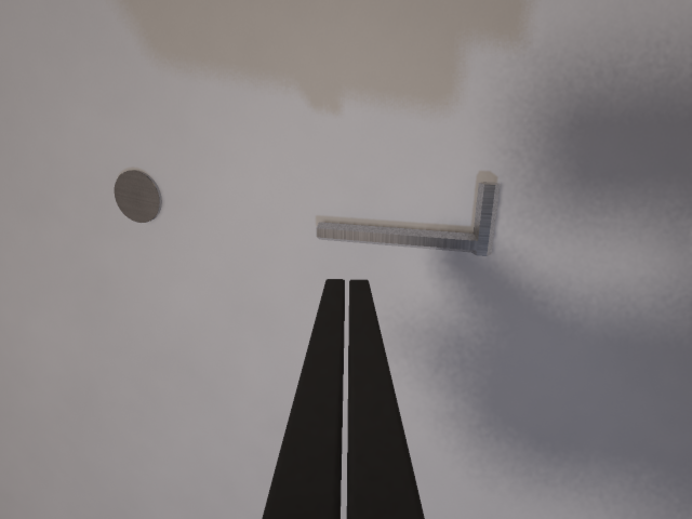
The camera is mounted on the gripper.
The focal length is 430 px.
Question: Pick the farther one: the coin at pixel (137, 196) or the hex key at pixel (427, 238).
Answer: The coin

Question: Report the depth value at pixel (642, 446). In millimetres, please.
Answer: 176 mm

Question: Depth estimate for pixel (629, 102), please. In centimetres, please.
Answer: 14.1 cm

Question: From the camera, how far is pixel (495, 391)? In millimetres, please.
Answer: 186 mm

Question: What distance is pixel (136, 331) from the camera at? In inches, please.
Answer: 9.0 in

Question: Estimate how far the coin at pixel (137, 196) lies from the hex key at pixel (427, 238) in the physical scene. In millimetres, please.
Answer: 135 mm

